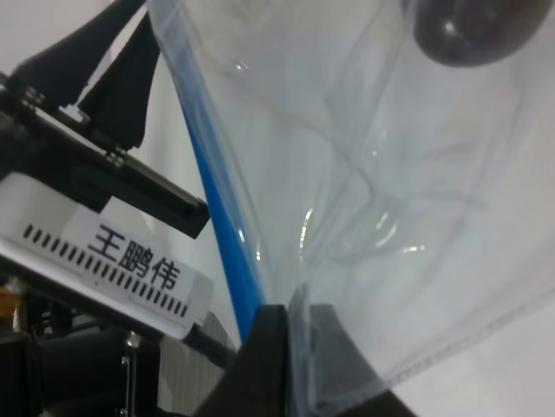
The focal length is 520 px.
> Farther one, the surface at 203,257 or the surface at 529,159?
Probably the surface at 203,257.
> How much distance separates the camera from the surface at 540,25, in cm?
Its depth is about 18.3 cm.
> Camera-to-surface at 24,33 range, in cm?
About 67.4 cm.
